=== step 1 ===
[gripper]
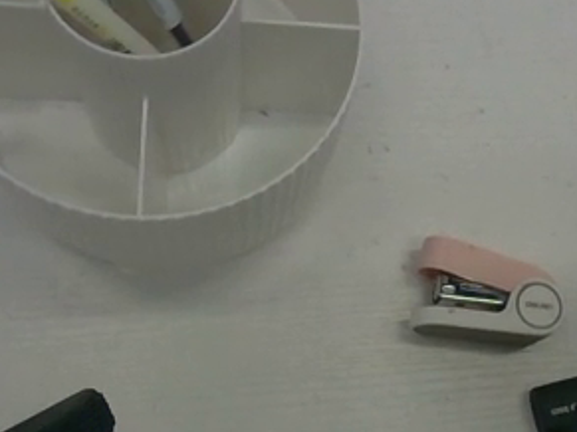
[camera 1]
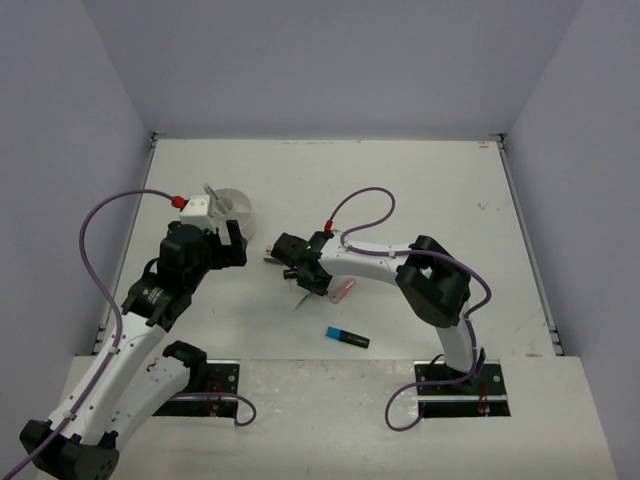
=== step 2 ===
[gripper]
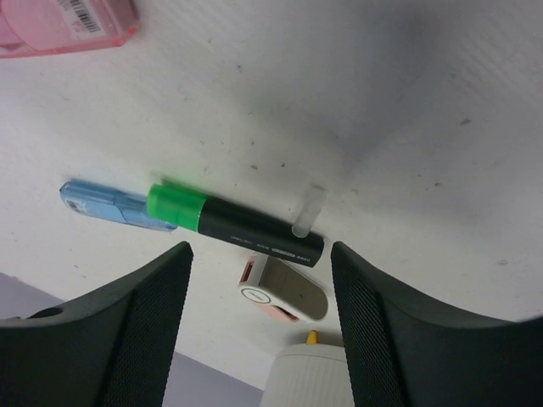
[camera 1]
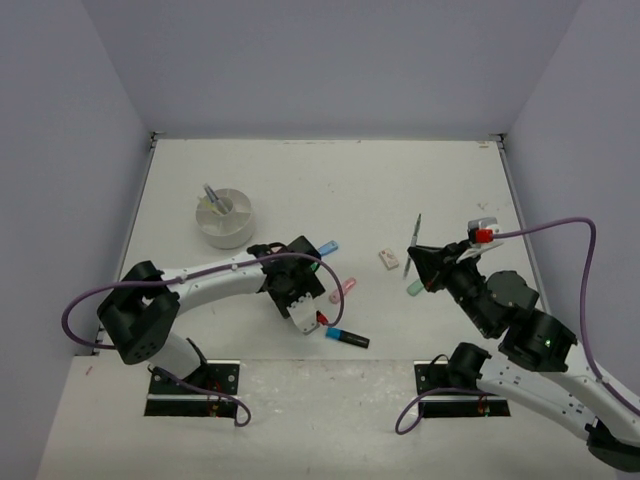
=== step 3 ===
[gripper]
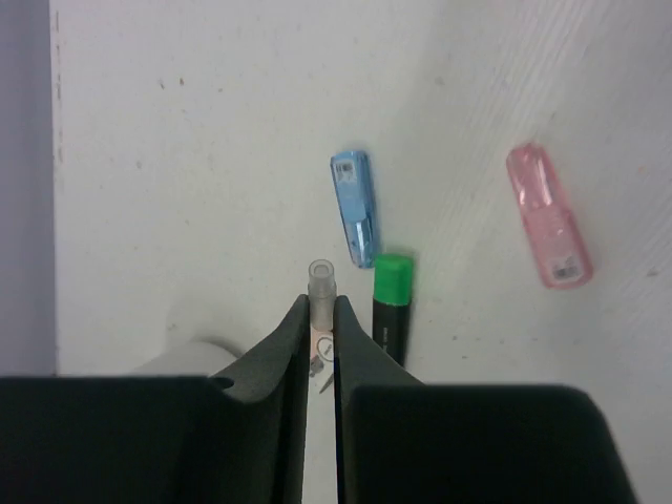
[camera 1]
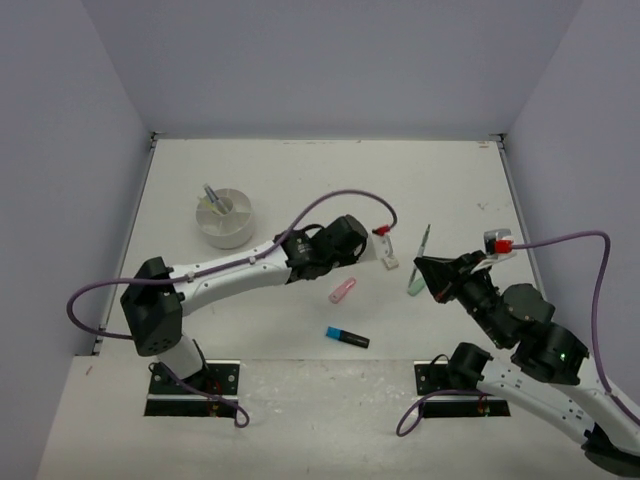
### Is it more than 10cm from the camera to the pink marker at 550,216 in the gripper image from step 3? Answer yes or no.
Yes

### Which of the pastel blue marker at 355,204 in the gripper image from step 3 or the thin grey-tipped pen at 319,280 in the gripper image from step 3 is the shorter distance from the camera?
The thin grey-tipped pen

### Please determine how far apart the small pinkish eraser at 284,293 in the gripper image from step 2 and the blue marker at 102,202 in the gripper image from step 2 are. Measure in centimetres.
About 13.3cm

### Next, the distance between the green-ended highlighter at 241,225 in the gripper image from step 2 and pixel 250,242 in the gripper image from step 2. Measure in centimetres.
About 1.4cm

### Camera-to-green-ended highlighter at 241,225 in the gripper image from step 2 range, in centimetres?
About 18.4cm

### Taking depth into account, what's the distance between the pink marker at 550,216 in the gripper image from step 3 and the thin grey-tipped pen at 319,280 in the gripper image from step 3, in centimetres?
About 15.5cm

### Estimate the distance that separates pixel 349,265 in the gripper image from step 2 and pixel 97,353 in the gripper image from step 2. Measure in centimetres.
About 8.2cm

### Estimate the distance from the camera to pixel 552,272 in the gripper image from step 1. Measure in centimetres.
About 35.4cm

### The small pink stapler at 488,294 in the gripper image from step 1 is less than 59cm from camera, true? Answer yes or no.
Yes

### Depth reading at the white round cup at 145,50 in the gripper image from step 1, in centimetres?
About 26.8cm

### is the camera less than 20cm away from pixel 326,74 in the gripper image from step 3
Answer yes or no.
No

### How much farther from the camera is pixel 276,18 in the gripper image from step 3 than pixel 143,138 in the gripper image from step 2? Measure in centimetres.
12.2cm

